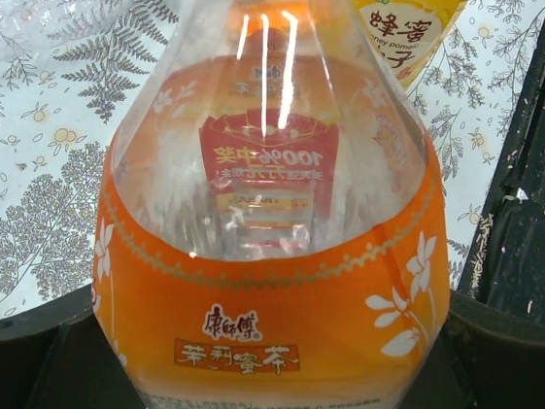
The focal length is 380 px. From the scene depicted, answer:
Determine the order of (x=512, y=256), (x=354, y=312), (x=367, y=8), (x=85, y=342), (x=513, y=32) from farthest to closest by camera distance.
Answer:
(x=513, y=32), (x=512, y=256), (x=367, y=8), (x=354, y=312), (x=85, y=342)

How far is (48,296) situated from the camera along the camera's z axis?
274 mm

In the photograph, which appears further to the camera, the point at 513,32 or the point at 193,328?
the point at 513,32

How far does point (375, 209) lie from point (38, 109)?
0.32 m

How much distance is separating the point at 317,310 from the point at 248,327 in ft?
0.04

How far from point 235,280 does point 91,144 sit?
0.28 meters

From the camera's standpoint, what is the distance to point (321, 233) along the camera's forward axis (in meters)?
0.06

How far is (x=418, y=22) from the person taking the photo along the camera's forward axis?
177 millimetres

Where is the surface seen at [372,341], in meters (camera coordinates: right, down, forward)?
(0.009, 0.012, 0.033)

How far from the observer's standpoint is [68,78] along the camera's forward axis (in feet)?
0.99

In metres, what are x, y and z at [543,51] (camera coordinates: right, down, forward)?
(0.230, -0.129, 0.320)

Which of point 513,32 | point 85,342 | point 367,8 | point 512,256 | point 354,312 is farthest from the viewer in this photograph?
point 513,32

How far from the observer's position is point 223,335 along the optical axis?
62 mm

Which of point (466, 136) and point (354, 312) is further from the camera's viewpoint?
point (466, 136)

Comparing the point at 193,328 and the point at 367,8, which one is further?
the point at 367,8

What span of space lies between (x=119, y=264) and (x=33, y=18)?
13.14 inches

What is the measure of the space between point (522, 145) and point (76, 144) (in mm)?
356

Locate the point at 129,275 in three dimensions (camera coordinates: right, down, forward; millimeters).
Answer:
(-25, 12, 66)

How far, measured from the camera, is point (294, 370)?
6.4cm

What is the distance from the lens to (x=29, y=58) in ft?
1.00

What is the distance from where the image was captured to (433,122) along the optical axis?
11.99 inches

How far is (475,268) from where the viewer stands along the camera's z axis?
29.3cm
